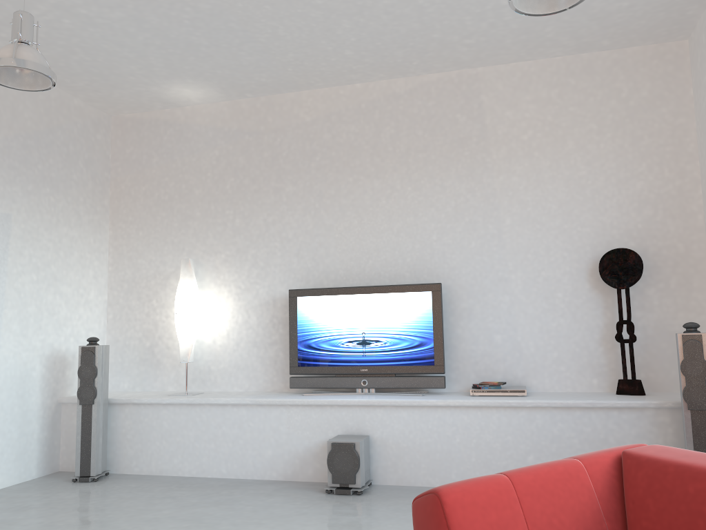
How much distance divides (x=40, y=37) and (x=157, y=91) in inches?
48.1

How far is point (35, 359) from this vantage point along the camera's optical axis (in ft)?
17.3

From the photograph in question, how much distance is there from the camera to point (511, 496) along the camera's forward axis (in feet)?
6.16

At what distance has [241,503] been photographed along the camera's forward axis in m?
4.27

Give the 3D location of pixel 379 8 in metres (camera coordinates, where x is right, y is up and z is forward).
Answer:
(0.19, 1.86, 4.45)

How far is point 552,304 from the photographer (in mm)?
5092

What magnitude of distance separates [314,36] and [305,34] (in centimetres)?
8

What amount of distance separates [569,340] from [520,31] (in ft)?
8.24

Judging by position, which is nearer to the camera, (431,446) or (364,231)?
(431,446)

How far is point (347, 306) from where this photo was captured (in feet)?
17.4

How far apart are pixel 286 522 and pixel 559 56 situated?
4.31 metres

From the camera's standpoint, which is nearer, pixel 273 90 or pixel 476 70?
pixel 476 70

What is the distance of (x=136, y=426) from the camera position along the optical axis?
5319 mm

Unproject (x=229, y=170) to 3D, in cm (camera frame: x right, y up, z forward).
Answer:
(-122, 93, 602)

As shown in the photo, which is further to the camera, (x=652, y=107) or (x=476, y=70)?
(x=476, y=70)

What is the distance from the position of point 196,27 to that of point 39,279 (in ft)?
8.46

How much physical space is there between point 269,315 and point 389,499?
84.5 inches

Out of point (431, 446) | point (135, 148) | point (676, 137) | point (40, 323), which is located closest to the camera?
point (431, 446)

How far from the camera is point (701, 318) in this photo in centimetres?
479

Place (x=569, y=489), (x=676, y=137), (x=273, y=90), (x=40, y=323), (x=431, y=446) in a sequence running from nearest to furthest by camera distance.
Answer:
(x=569, y=489) → (x=431, y=446) → (x=676, y=137) → (x=40, y=323) → (x=273, y=90)

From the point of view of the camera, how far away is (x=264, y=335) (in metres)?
5.74

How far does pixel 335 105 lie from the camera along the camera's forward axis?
228 inches

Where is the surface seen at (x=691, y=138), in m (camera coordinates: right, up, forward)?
(2.74, 1.02, 4.95)
